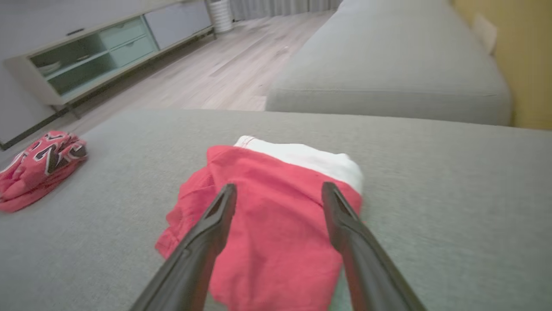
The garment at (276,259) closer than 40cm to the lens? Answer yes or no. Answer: Yes.
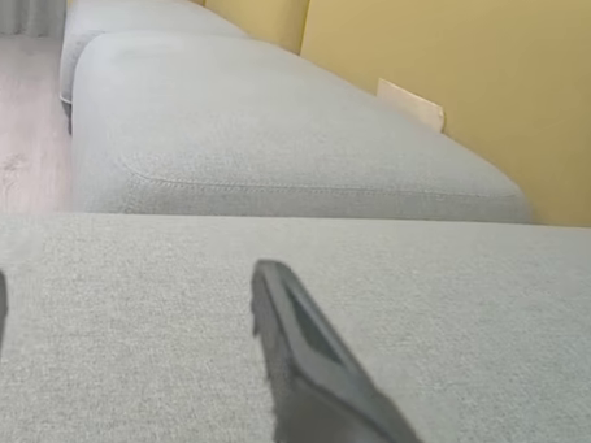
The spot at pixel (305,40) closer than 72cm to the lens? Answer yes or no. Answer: No.
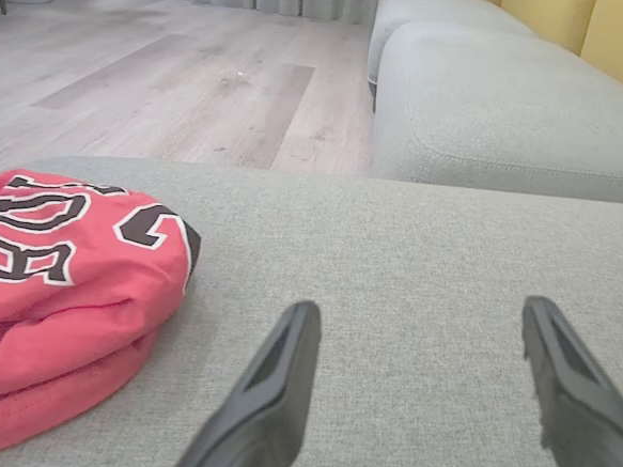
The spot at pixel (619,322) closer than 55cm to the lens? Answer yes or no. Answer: Yes.
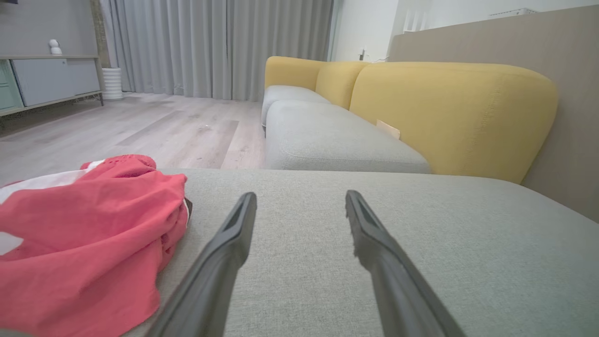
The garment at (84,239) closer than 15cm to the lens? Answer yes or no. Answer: No.
